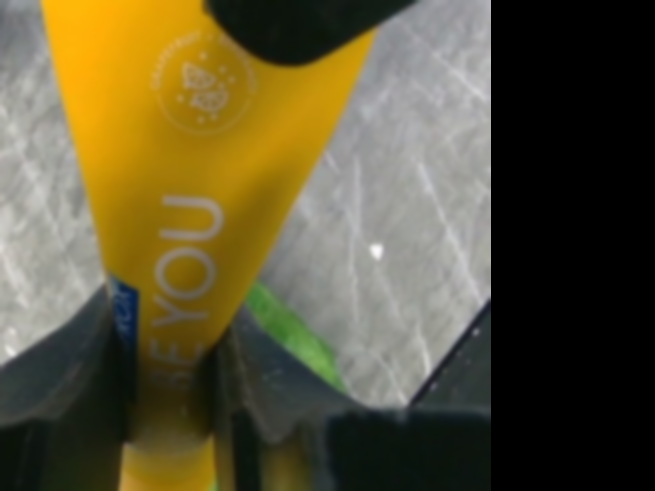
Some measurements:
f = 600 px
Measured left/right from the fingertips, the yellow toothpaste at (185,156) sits 0.4 centimeters right.
